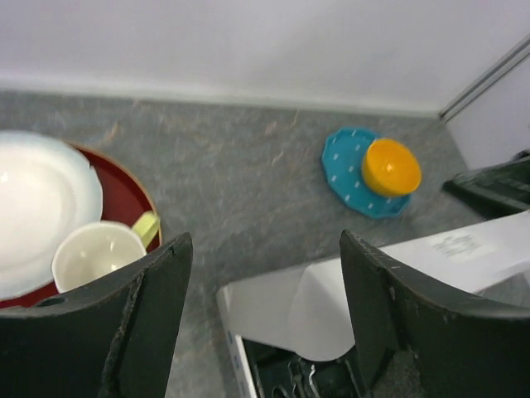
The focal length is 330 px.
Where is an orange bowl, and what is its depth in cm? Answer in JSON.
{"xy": [391, 169], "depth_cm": 61.5}
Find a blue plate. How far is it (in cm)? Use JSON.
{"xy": [346, 145], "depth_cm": 64.5}
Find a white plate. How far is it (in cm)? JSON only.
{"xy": [50, 186], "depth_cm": 40.8}
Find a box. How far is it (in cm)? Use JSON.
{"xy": [291, 310], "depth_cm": 22.6}
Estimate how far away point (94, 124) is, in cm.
49.7
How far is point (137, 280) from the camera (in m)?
0.090
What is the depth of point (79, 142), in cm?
47.6
